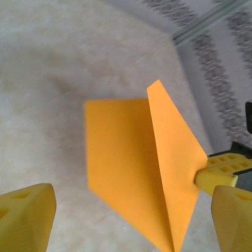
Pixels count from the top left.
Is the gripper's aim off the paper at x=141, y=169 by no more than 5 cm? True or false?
false
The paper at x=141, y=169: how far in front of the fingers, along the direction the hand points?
12.2 cm or so.
